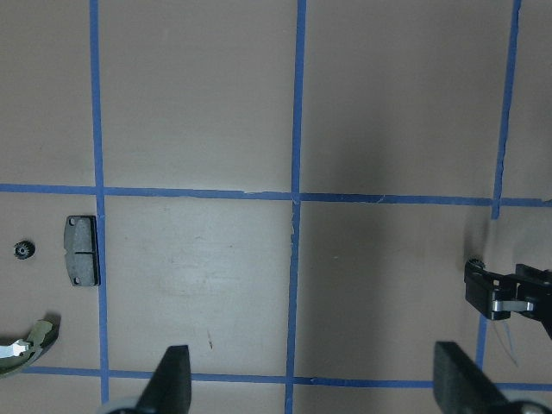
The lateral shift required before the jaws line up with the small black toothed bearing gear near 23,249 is 31 centimeters left.
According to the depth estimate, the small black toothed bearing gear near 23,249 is 46 centimeters from the camera.
